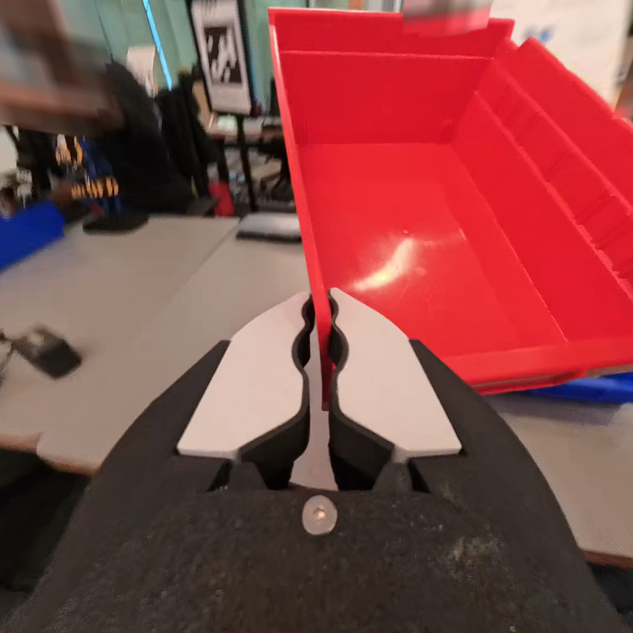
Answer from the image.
Which is the far one, point (337, 239) or point (480, 551)?
=> Point (337, 239).
Tell me the distance from the viewpoint to point (198, 65).
=> 1038 millimetres.
Please tell me whether point (319, 5) or point (490, 279) is farther from the camera.
=> Point (319, 5).
Say the depth of point (390, 112).
=> 287 millimetres.
What distance is point (170, 317) from the camera at?
=> 545 millimetres.
Length of the straight line joining point (170, 317) and point (319, 5)?
=> 6507 millimetres.
